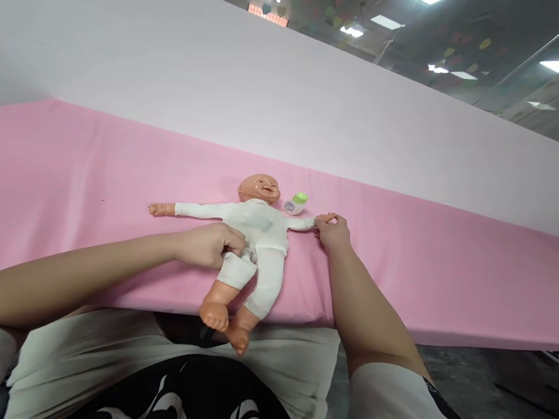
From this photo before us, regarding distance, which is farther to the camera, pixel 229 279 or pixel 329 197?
pixel 329 197

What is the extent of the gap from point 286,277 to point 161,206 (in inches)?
14.07

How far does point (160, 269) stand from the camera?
323 mm

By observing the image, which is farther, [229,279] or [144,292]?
[144,292]

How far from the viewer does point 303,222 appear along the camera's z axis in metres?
0.51

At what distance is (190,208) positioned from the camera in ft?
1.35

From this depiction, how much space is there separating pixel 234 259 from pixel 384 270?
1.545 ft

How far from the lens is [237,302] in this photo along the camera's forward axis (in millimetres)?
336

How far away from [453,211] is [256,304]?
1545 millimetres

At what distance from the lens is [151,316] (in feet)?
1.41

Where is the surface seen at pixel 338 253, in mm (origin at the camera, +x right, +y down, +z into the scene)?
(131, 133, 425)

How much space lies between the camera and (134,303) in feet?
0.93

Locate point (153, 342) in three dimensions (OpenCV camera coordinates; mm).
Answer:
(-295, 410, 394)

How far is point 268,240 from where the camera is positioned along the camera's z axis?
1.262ft

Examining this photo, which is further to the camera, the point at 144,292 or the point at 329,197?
the point at 329,197

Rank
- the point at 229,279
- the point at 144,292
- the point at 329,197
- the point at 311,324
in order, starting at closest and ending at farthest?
the point at 229,279, the point at 144,292, the point at 311,324, the point at 329,197

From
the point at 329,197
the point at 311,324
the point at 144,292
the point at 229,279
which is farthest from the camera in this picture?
the point at 329,197

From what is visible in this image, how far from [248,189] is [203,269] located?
270 millimetres

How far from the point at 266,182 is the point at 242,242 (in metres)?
0.24

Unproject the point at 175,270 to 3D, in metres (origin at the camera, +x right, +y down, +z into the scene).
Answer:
(-0.199, 0.153, 0.328)

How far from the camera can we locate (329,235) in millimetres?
458

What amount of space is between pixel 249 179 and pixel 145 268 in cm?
35.3

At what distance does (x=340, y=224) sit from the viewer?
1.645 feet
